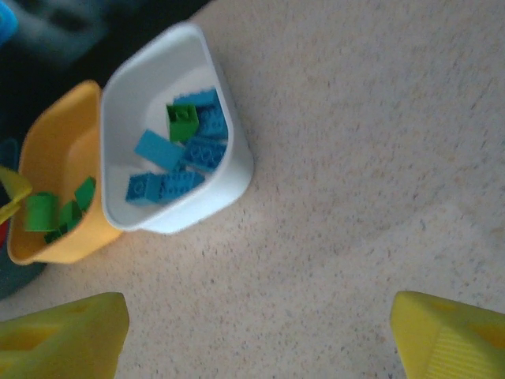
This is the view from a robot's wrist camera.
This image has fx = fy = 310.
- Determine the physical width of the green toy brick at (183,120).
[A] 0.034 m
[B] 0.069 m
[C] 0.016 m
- [A] 0.034 m
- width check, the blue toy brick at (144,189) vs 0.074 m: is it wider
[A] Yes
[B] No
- [B] No
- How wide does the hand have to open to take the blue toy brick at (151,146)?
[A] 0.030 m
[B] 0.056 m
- [A] 0.030 m
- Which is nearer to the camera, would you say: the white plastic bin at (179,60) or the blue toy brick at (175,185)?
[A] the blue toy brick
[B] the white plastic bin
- [A] the blue toy brick
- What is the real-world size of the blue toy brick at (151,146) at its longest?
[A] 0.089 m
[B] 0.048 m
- [B] 0.048 m
